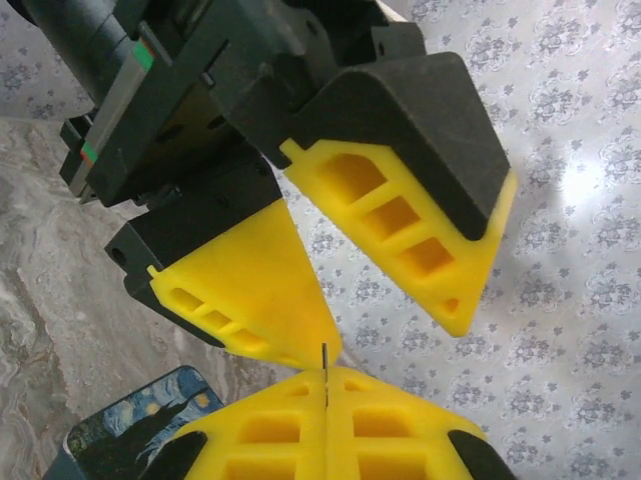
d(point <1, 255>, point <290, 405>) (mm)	498
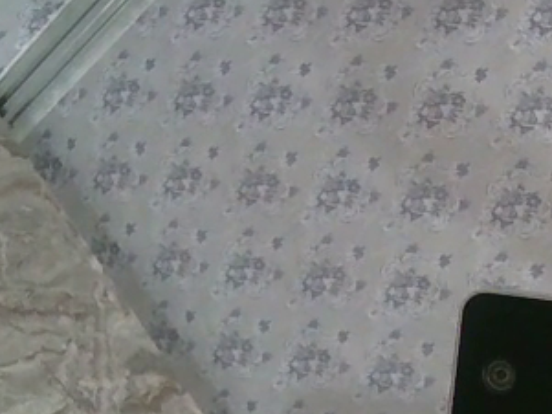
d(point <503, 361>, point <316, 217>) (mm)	527
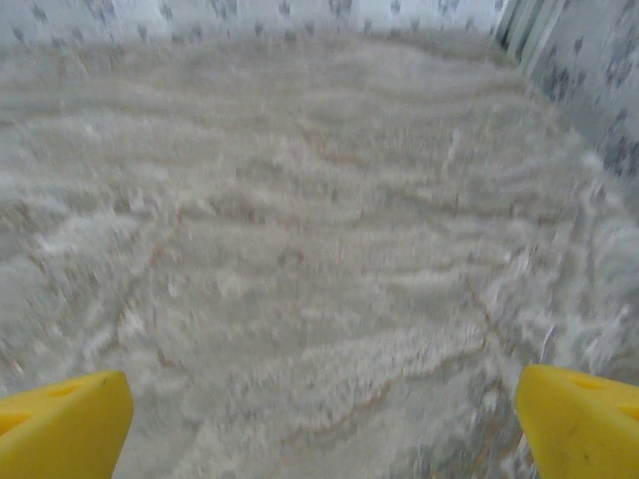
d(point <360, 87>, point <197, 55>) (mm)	146
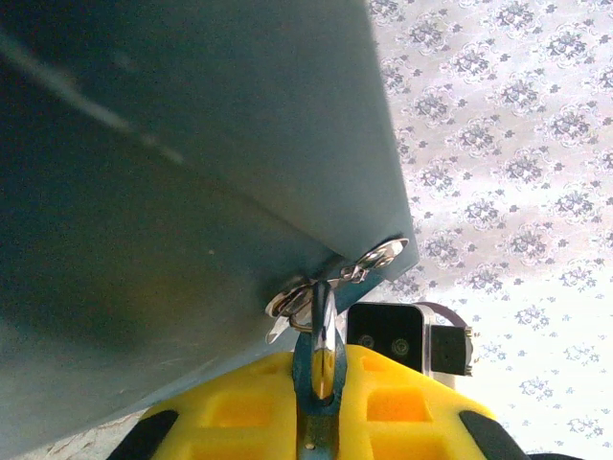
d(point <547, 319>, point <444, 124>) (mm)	323
